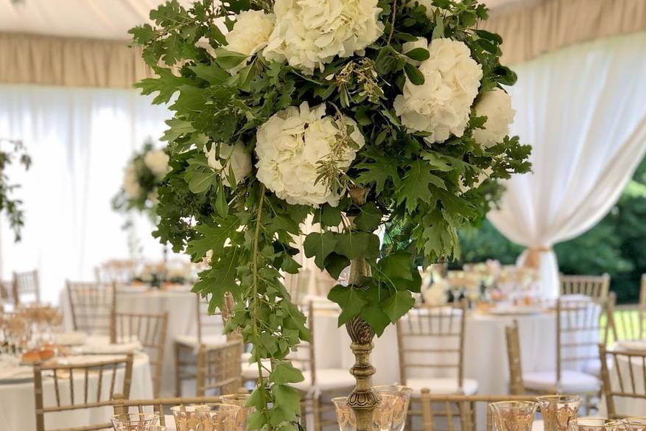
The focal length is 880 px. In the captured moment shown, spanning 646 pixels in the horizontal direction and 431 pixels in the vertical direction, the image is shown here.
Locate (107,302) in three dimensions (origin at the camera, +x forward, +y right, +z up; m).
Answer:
(7.54, -1.85, -0.75)

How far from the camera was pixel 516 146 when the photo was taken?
1418 mm

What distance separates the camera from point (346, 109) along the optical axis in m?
1.28

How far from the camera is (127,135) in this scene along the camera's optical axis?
10.3 meters

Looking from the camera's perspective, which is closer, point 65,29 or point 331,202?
point 331,202

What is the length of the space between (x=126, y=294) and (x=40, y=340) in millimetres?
2665

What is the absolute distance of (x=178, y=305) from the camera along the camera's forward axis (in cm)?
709

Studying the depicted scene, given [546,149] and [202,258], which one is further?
[546,149]

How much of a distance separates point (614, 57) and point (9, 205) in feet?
17.6

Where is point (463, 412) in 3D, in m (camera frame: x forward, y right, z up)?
(3.52, 0.56, -0.79)

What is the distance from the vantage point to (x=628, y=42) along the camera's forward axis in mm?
7441

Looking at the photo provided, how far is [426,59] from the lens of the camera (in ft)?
4.15

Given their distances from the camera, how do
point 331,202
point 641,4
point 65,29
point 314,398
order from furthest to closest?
point 65,29, point 641,4, point 314,398, point 331,202

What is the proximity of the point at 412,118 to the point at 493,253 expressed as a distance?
13.0 m

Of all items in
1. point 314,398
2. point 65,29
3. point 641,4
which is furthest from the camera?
point 65,29

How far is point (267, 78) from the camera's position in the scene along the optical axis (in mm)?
1266

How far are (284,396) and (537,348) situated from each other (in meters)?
4.86

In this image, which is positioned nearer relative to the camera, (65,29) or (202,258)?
(202,258)

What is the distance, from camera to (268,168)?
1234 millimetres

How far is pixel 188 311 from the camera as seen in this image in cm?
713

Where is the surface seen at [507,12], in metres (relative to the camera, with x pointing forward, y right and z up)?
(8.51, 1.79, 1.97)

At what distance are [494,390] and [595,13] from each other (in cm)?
370

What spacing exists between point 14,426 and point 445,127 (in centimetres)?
299
